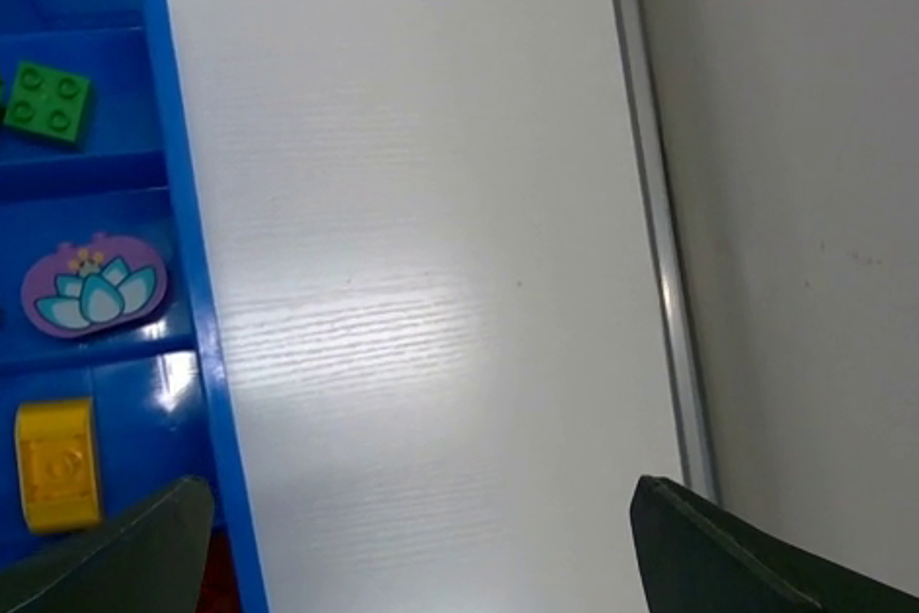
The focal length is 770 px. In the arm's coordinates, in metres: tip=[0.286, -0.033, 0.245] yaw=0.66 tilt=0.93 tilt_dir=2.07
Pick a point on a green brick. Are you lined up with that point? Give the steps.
Green brick: at (49, 106)
Spot straight below the gripper: (316, 444)
Offset right in the picture ≈ -0.127 m
Offset up in the picture ≈ 0.158 m
Picture right, in the arm's axes = (cos(yaw), sin(yaw)) = (cos(0.66), sin(0.66)) = (0.790, 0.613)
Picture up, in the arm's axes = (-sin(yaw), cos(yaw)) = (-0.613, 0.790)
Move = offset right × picture right + offset up × picture up = -0.127 × (0.790, 0.613) + 0.158 × (-0.613, 0.790) = (-0.197, 0.047) m
Goal = tip + move = (0.286, -0.033) + (-0.197, 0.047) = (0.089, 0.014) m
Length of the move = √((-0.197)² + 0.047²) = 0.203 m
Lined up (within 0.02 m)? 0.203 ≥ 0.02, so no
